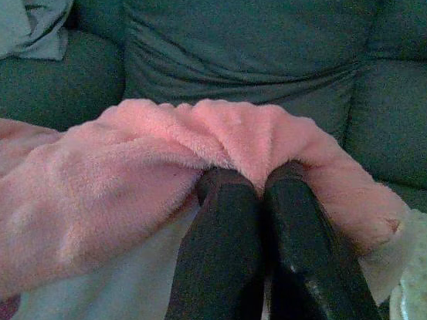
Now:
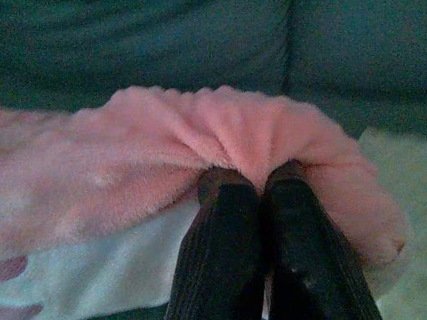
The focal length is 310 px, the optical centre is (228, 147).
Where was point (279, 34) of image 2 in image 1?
[338, 129]
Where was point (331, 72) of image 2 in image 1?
[375, 162]
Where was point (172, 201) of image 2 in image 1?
moved
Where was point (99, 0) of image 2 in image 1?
[221, 89]
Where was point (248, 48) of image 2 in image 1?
hidden
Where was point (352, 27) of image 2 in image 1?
[393, 132]
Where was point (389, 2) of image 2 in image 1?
[422, 120]
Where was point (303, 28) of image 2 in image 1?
[357, 128]
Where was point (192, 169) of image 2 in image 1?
moved
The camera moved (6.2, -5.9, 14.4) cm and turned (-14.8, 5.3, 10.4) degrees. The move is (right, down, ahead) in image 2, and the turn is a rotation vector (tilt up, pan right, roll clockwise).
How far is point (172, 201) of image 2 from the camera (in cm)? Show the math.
In image 1: it moved, so can't triangulate
Depth by eye ≈ 9.8 cm
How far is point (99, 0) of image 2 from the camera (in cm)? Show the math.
In image 1: (221, 89)
Lens distortion: small
Corrected for the turn = (221, 89) rotated by (14.8, -5.3, -10.4) degrees = (171, 5)
Disparity in x = 171 - 99 = 72 px
Pixels from centre = 171 - 228 = -57 px
Depth = (focal length · move right - pixels from centre · move ahead) / disparity = (310 · 6.2 - (-57) · 14.4) / 72 = (1922 - (-820.8)) / 72 = 2742.8 / 72 = 38.1 cm
